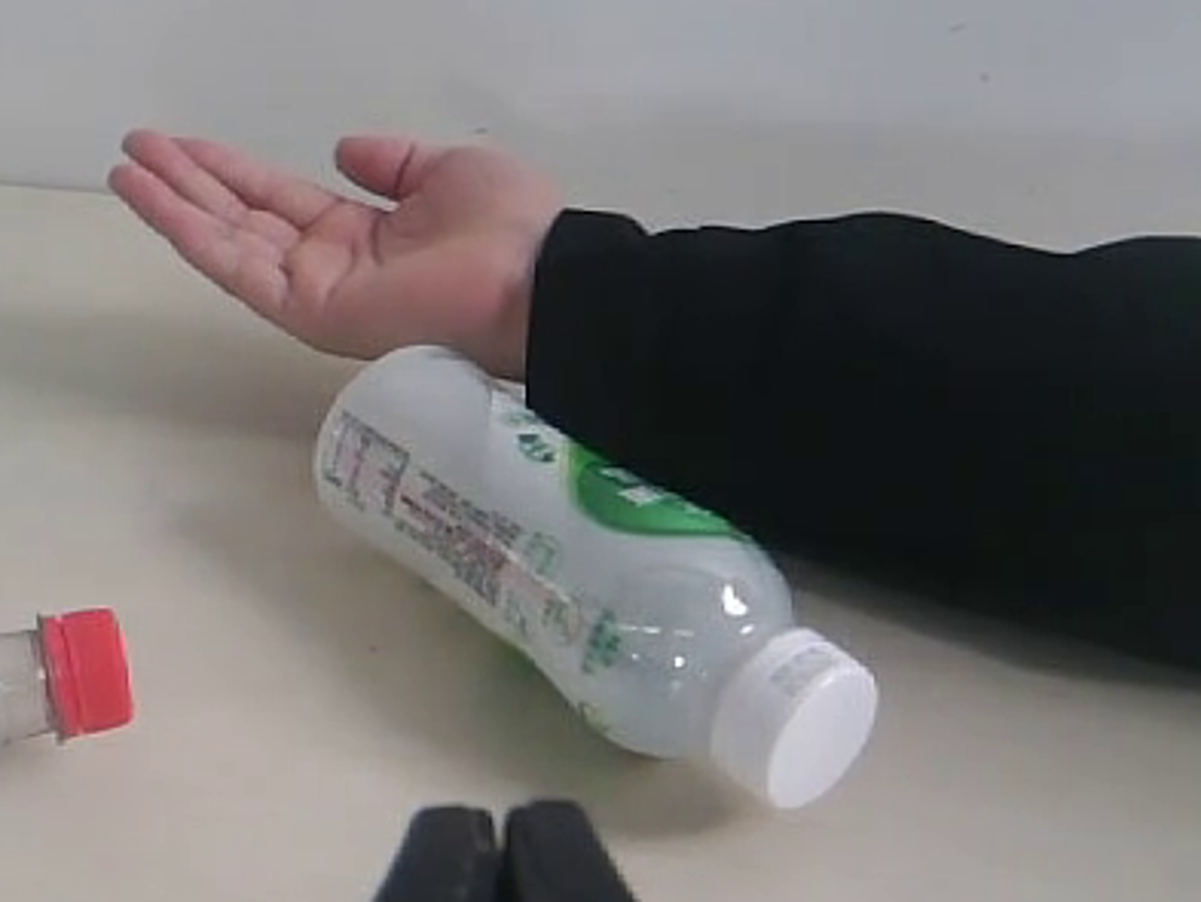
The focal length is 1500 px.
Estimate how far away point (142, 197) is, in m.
0.490
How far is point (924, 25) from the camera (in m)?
0.629
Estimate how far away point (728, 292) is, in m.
0.421
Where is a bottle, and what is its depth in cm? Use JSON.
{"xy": [652, 609], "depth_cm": 35.5}
